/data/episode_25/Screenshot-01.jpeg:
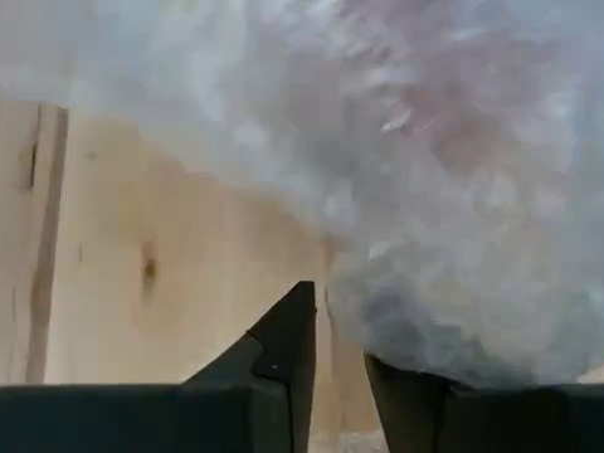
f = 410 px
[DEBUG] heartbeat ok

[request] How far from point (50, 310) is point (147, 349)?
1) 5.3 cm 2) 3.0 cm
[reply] 1
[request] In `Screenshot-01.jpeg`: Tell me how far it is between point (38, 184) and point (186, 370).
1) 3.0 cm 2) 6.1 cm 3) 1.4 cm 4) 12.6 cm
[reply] 4
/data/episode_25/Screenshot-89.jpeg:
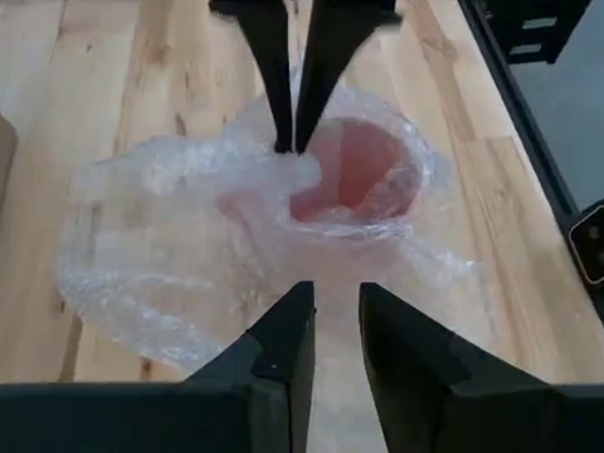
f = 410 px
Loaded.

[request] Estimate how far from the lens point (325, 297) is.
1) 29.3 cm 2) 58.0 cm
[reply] 1
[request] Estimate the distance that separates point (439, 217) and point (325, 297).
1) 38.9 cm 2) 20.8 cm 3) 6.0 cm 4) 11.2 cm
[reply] 4
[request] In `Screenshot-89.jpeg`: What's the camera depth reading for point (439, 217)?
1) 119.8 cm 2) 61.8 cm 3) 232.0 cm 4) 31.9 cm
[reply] 4
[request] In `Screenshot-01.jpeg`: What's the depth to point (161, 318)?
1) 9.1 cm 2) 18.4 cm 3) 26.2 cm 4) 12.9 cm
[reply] 2
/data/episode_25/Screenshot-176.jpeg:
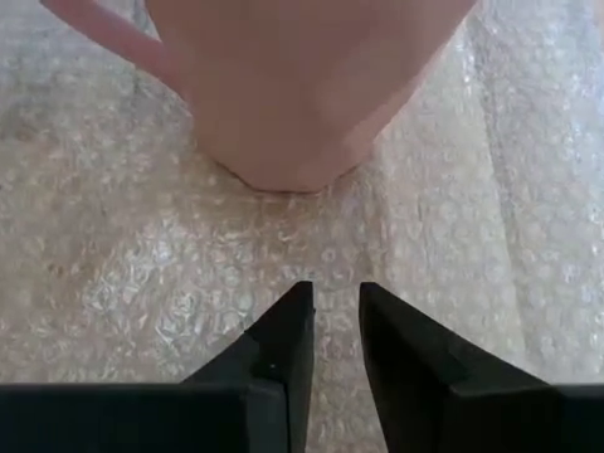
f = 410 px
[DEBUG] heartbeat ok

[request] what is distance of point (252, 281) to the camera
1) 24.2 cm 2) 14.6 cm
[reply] 2
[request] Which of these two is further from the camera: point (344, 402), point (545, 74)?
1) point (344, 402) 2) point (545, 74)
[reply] 2
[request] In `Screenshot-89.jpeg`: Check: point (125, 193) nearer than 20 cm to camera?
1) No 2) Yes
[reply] 1
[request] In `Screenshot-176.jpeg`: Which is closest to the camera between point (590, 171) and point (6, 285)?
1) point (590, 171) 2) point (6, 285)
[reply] 2
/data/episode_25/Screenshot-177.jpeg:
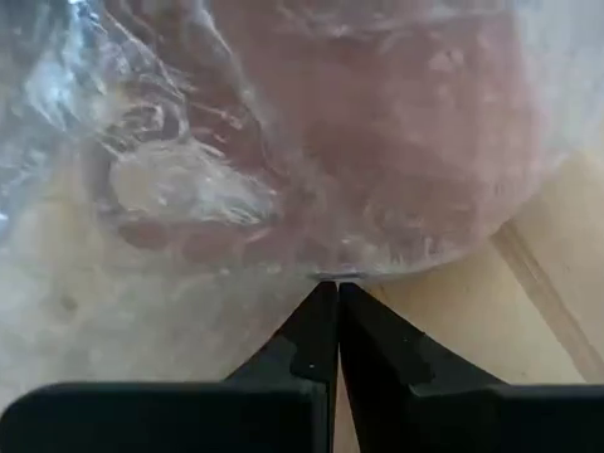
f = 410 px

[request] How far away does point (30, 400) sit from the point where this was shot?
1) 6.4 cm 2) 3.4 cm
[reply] 2
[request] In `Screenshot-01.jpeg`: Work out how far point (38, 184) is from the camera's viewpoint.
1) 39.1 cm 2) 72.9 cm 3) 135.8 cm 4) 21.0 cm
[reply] 4
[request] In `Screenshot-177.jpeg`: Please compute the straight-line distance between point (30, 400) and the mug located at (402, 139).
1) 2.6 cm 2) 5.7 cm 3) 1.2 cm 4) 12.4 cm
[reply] 4
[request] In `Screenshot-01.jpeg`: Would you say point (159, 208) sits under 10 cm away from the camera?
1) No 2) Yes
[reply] 1
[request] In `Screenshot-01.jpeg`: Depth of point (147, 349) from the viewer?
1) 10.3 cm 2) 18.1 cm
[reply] 2
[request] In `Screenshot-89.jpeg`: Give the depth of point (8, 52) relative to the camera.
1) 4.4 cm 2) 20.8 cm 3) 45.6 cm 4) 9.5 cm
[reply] 3
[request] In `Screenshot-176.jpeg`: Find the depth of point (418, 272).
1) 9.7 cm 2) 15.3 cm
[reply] 2
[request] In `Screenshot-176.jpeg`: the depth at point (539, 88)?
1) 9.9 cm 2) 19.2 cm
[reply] 2
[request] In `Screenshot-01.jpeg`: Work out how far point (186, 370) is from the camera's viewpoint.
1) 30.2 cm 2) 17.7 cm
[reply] 2
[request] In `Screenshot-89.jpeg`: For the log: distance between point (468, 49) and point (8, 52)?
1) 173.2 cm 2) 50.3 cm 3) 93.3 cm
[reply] 2
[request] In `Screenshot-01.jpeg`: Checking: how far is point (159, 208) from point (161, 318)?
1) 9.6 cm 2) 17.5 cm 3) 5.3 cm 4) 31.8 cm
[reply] 3
